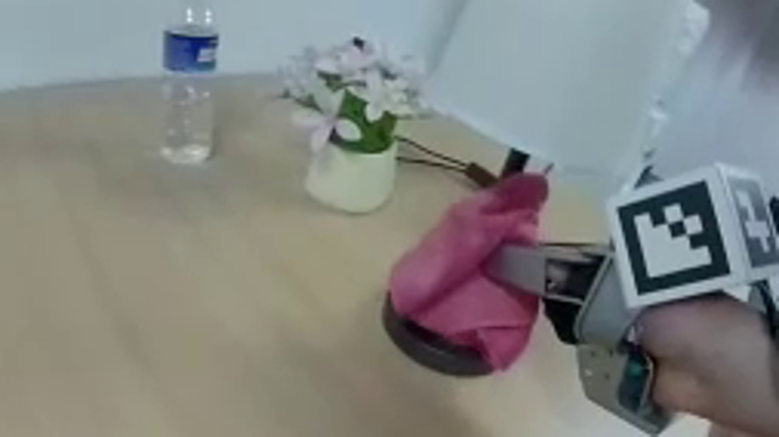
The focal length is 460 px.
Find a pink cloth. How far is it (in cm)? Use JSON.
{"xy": [466, 266], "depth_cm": 34.6}
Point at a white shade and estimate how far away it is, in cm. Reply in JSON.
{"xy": [577, 16], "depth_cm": 23.9}
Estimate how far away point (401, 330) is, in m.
0.395
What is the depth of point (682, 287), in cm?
22.8
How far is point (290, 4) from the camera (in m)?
0.875
